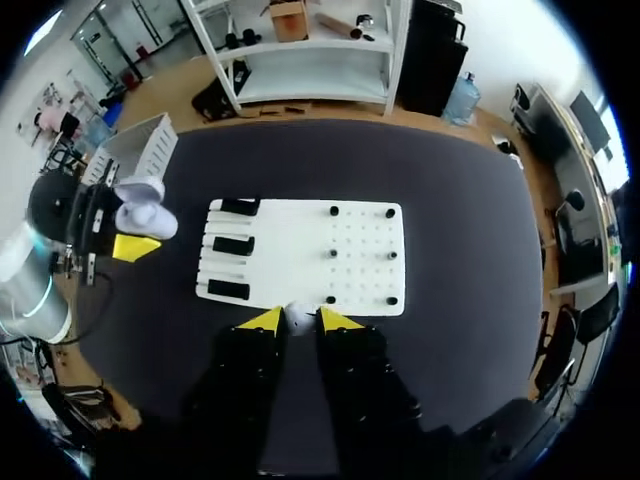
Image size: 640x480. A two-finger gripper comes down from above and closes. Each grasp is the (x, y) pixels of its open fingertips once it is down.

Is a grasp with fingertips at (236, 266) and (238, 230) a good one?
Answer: Yes

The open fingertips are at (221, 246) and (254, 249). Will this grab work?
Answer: No

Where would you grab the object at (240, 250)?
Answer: [[236, 262], [240, 233]]

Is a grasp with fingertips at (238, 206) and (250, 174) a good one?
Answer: No

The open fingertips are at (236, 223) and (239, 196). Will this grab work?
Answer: Yes

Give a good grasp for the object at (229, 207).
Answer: [[242, 222], [245, 196]]

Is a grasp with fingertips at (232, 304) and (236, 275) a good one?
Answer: Yes

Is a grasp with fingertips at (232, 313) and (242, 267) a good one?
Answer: Yes

